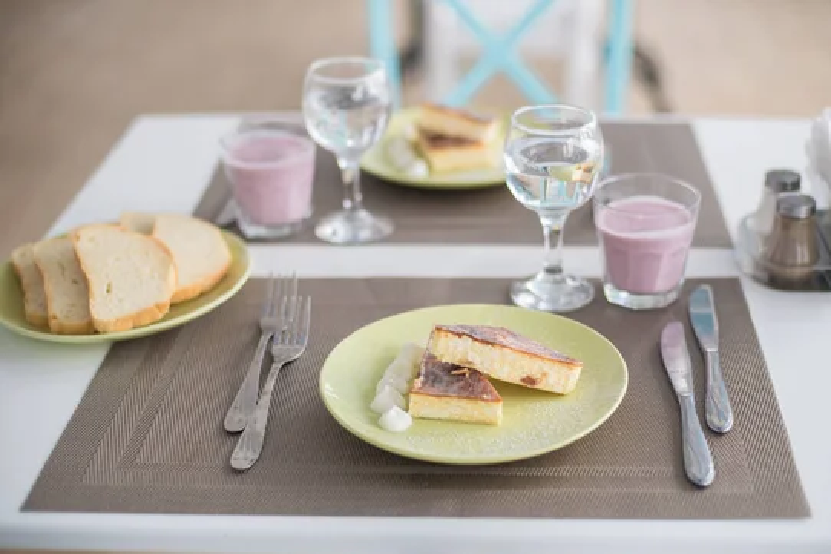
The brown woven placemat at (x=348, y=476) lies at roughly 44.2 inches from the camera.
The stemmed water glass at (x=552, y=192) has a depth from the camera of 50.5 inches.
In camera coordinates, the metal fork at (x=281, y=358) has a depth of 49.2 inches.
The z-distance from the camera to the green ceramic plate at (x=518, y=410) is 45.8 inches.
